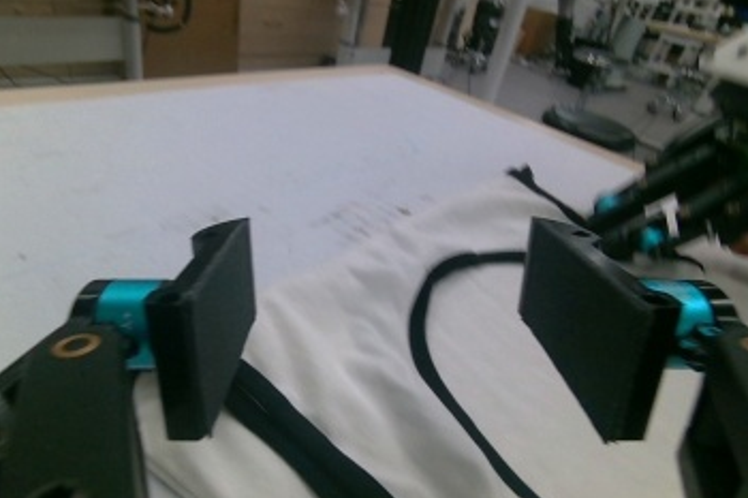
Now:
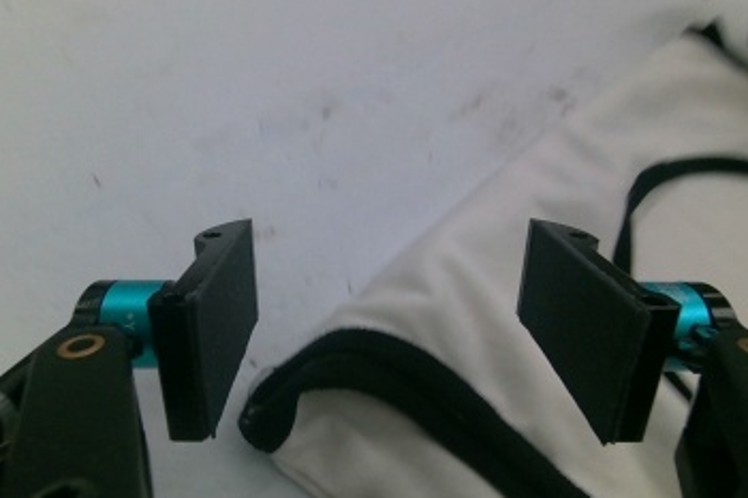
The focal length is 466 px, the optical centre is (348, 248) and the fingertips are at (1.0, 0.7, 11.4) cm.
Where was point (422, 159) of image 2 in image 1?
[283, 249]
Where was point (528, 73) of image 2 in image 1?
[381, 196]
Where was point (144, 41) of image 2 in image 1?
[83, 170]
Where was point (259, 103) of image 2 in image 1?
[163, 211]
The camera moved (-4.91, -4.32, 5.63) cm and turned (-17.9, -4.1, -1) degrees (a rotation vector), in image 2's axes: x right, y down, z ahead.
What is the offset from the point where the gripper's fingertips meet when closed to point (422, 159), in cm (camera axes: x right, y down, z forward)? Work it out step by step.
Same point in image 1: (283, 249)
Lens distortion: small
Corrected for the turn = (283, 249) rotated by (17.9, 4.1, 1) degrees = (316, 98)
Disparity in x = 316 − 422 = -106 px
Pixels from centre = 316 − 348 = -32 px
Depth = (focal length × move right − pixels from centre × move ahead) ÷ disparity = (466 × (-4.91) − (-32) × 5.63) ÷ (-106) = (-2288.06 − (-180.16)) ÷ (-106) = -2107.9 ÷ (-106) = 19.9 cm
Right of the camera = (x − centre x) × depth ÷ focal length = (422 − 348) × 19.9 ÷ 466 = 3.2 cm
Down from the camera = (y − centre y) × depth ÷ focal length = (159 − 248) × 19.9 ÷ 466 = -3.8 cm
From the fingertips = (right, down, depth) − fingertips = (3.2, -3.8, 19.9) − (1.0, 0.7, 11.4) = (2.2, -4.5, 8.5) cm
Between the fingers? no
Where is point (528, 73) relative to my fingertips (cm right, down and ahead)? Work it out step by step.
Same point in image 1: (381, 196)
Lens distortion: small
Corrected for the turn = (381, 196) rotated by (17.9, 4.1, 1) degrees = (422, 38)
Disparity in x = 422 − 528 = -106 px
Pixels from centre = 422 − 348 = 74 px
Depth = (focal length × move right − pixels from centre × move ahead) ÷ disparity = (466 × (-4.91) − 74 × 5.63) ÷ (-106) = (-2288.06 − 416.62) ÷ (-106) = -2704.68 ÷ (-106) = 25.5 cm
Right of the camera = (x − centre x) × depth ÷ focal length = (528 − 348) × 25.5 ÷ 466 = 9.8 cm
Down from the camera = (y − centre y) × depth ÷ focal length = (73 − 248) × 25.5 ÷ 466 = -9.6 cm
From the fingertips = (right, down, depth) − fingertips = (9.8, -9.6, 25.5) − (1.0, 0.7, 11.4) = (8.8, -10.3, 14.1) cm
Between the fingers? no
